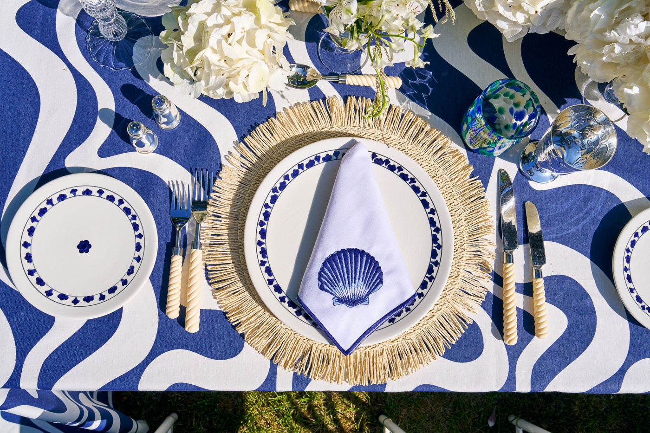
What does the raffia fringed placemat measure across, in cm?
=> 37.8 cm
Determine the length of the silver spoon. Answer in cm.
=> 15.7 cm
How far does the white linen napkin extend at its longest, in cm?
=> 25.8 cm
What's the depth of the silver knife at <508, 254> in this frame, in cm?
=> 60.1 cm
How long is the silver knife at <508, 254> from one end to the other, in cm?
=> 23.5 cm
How long is the silver fork at <197, 251> in actual size, in cm?
=> 20.8 cm
